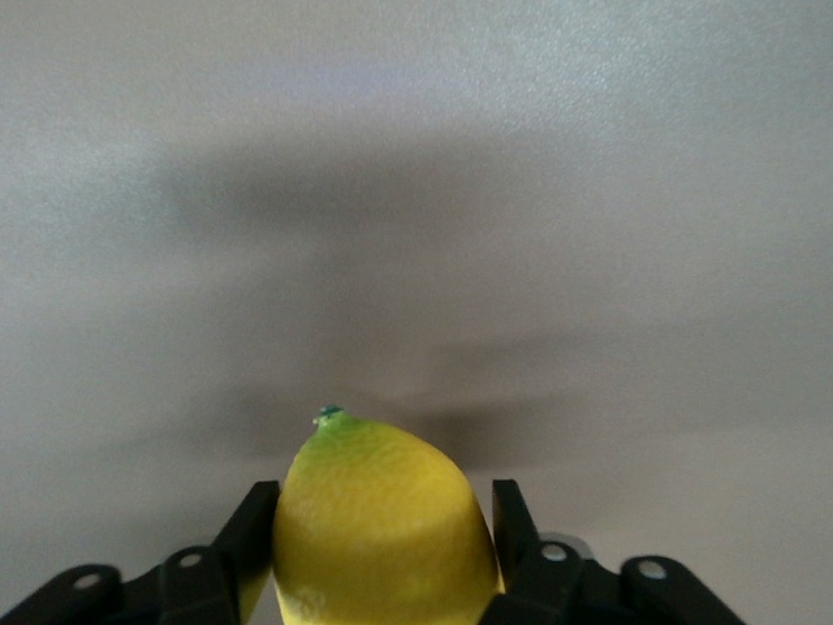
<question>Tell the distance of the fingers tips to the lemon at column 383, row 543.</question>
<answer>I estimate 0.046 metres.</answer>
